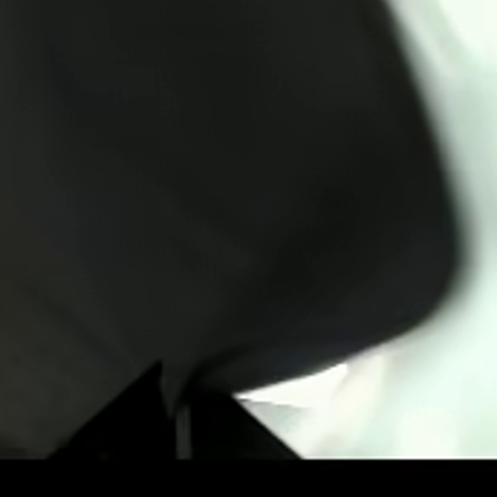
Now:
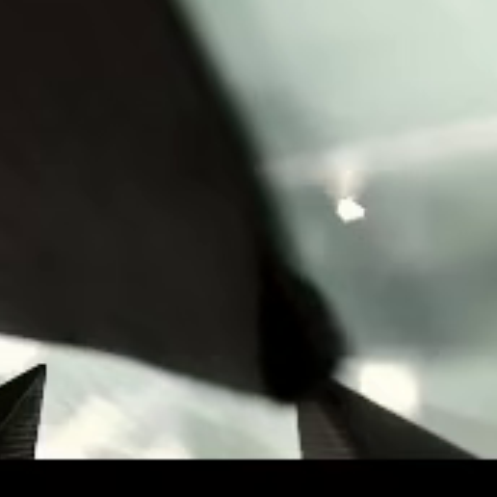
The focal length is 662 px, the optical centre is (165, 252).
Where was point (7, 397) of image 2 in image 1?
on the gripper
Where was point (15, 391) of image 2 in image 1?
on the gripper
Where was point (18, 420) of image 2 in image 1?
on the gripper
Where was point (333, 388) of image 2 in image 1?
on the gripper
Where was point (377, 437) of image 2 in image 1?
on the gripper
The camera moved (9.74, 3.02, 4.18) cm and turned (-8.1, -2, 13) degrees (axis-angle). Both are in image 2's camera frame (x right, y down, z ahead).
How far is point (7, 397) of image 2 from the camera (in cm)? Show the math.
Match in image 1: it moves with the camera, so can't triangulate
Depth by eye ≈ 16.4 cm
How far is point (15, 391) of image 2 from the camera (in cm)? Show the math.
Match in image 1: it moves with the camera, so can't triangulate
Depth by eye ≈ 16.8 cm
